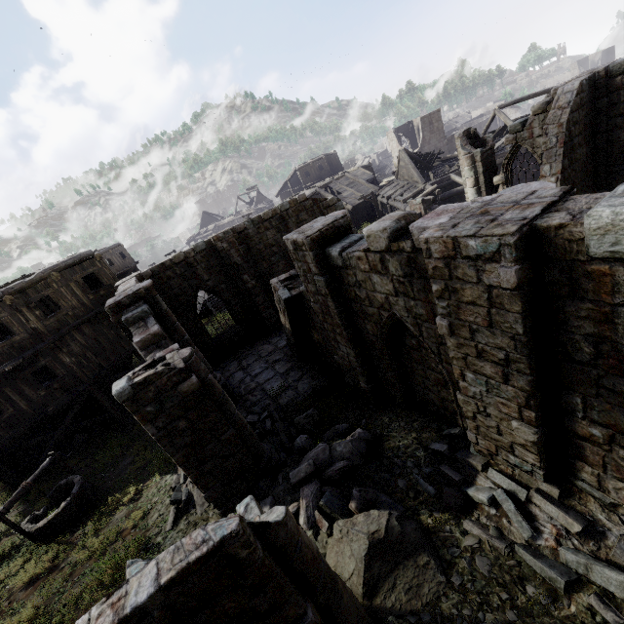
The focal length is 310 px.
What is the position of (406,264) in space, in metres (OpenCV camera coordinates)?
(1.64, -0.82, 5.42)

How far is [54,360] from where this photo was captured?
1580 centimetres

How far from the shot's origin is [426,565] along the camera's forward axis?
4.93 m

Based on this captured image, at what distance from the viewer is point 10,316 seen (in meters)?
14.7

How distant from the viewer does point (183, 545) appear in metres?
2.37

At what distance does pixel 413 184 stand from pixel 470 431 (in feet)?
94.5

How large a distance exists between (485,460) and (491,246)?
4.49 meters

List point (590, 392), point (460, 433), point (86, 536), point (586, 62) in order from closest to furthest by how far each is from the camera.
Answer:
point (590, 392)
point (460, 433)
point (86, 536)
point (586, 62)

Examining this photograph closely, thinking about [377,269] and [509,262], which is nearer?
[509,262]

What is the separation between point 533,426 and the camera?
4523mm

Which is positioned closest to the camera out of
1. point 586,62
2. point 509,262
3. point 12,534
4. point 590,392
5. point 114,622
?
point 114,622

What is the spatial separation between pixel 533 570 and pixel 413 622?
1.88 metres

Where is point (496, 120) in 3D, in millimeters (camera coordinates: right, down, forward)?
(37844, -39242, 63906)

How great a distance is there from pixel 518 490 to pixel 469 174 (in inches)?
696

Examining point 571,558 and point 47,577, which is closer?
point 571,558

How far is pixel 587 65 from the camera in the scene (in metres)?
79.4

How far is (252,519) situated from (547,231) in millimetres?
4571

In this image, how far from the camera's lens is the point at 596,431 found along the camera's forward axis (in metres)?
4.14

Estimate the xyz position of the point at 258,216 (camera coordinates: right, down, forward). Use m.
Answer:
(-2.89, -5.17, 16.97)

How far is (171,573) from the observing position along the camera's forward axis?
217 cm

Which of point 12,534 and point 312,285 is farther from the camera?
point 12,534

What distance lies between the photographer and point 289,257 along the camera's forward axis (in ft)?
60.0

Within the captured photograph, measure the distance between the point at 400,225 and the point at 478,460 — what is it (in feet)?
15.4
